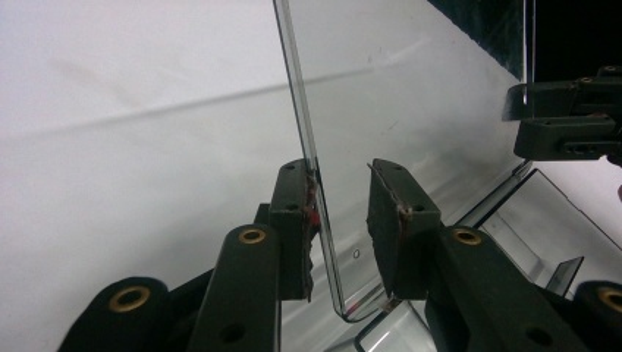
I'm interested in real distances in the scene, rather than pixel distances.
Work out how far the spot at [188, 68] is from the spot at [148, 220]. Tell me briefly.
About 4.5 in.

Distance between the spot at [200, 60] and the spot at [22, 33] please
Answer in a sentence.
That's roughly 3.8 in.

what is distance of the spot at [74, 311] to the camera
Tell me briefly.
Roughly 4.7 in from the viewpoint.

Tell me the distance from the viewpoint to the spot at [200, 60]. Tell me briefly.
About 8.7 in.

